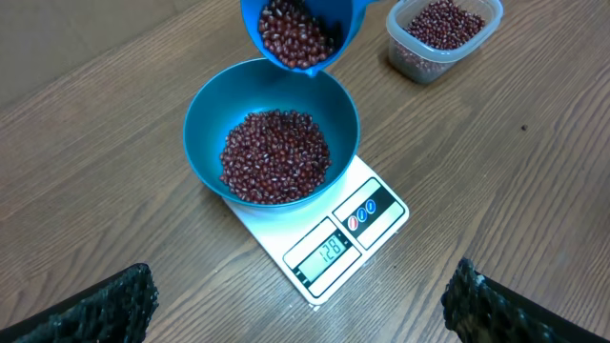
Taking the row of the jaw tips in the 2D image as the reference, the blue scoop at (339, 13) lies above it.
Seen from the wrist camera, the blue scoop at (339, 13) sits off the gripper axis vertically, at 0.08 metres up.
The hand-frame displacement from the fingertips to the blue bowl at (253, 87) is 0.06 metres left, 0.00 metres up and 0.29 metres forward.
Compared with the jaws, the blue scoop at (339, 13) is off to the right.
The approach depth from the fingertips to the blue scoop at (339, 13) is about 0.18 metres.
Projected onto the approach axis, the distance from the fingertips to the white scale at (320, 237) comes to 0.20 metres.
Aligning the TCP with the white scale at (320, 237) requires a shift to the right.
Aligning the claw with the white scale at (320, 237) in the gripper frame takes 0.02 metres right and 0.14 metres down.
